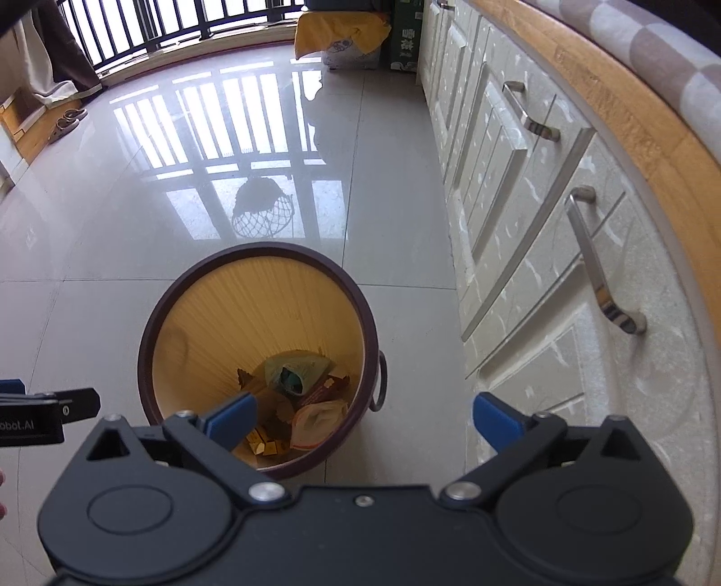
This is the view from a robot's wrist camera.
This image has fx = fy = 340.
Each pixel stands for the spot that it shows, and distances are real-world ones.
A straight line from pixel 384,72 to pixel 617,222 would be 132.1cm long.
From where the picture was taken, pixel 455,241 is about 58.4cm away.
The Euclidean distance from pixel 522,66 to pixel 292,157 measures 70.5cm.
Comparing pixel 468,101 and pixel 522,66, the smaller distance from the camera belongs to pixel 522,66.
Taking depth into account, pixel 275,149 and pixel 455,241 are 59.8cm apart.
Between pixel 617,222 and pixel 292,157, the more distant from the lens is pixel 292,157.
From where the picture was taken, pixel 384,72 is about 110.4cm away.
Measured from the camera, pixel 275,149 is 84.6cm away.
